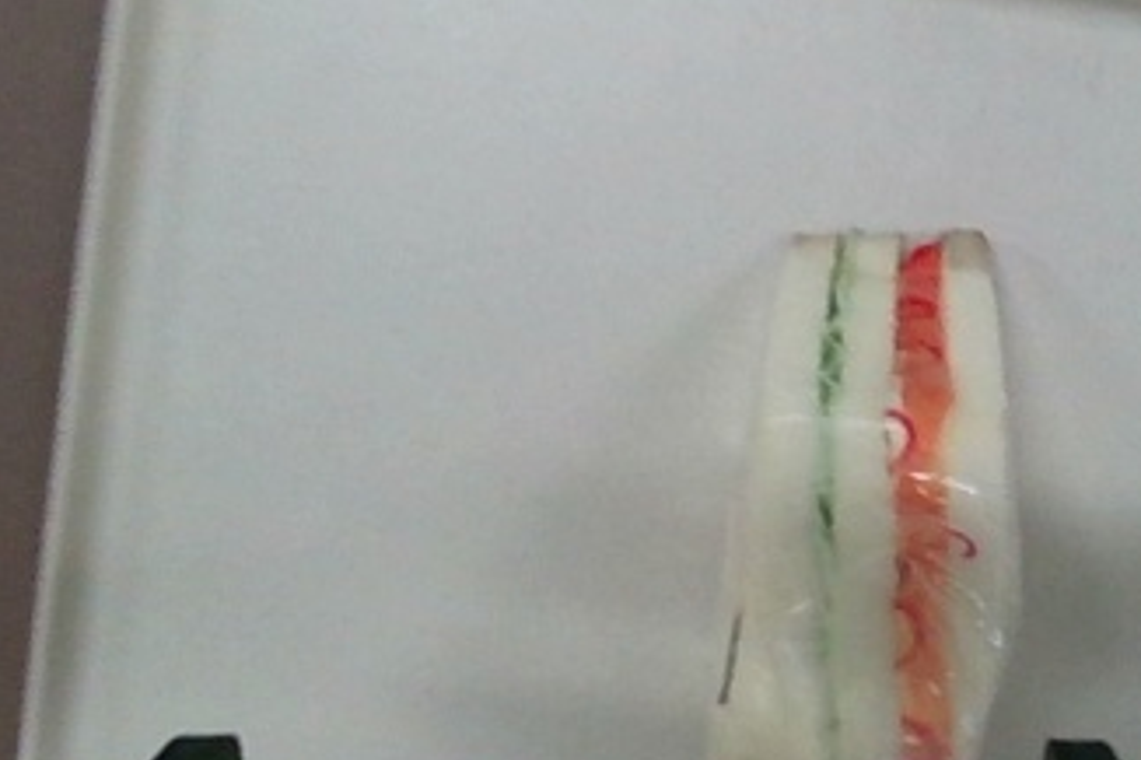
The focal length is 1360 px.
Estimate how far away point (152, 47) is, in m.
0.323
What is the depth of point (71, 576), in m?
0.333
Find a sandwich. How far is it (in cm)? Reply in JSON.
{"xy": [869, 555], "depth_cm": 26.1}
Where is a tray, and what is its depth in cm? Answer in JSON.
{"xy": [400, 344], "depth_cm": 32.7}
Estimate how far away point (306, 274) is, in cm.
32.6
